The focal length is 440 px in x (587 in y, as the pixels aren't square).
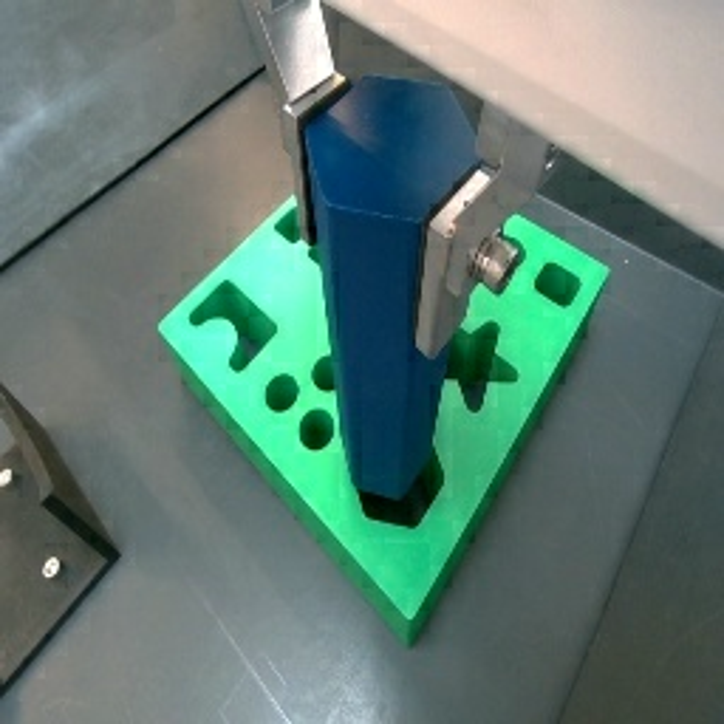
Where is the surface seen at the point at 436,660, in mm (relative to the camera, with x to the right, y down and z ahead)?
(47, 128, 250)

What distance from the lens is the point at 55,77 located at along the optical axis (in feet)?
1.525

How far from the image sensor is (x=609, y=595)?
0.845 ft

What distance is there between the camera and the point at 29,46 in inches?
17.95

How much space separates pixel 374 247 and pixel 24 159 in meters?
0.490

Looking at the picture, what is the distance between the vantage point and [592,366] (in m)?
0.330

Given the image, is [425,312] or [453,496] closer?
[425,312]

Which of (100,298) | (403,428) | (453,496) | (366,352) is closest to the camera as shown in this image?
(366,352)

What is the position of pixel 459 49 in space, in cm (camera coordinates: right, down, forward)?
(2.0, -4.4, 8.2)

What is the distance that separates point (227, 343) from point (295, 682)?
16.6cm

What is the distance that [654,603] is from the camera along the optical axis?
23.2 cm

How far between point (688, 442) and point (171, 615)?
33.6cm

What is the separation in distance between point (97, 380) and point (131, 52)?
0.313m

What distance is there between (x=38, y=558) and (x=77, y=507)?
5.7 cm

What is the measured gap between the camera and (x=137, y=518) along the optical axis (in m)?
0.304

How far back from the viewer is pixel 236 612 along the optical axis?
0.270 metres

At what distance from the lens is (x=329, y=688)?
0.813ft

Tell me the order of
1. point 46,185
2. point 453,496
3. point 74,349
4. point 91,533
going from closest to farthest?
point 453,496 < point 91,533 < point 74,349 < point 46,185

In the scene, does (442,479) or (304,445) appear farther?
(304,445)

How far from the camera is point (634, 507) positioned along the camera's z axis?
28.0 centimetres

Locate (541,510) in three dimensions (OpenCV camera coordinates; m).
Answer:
(0.121, 0.072, 0.284)

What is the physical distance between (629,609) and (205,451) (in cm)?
27.8

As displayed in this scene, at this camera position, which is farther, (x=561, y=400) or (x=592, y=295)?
(x=561, y=400)
